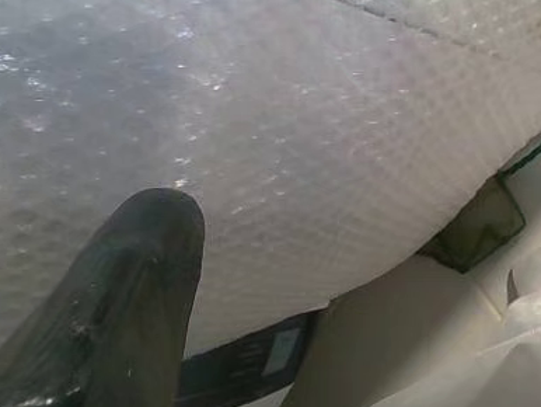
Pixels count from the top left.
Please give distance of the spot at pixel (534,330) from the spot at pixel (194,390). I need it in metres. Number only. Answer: 0.229
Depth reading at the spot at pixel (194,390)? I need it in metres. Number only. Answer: 0.395
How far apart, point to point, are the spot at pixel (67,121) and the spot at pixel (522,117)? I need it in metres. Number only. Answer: 0.225
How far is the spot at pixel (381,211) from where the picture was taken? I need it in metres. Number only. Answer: 0.269
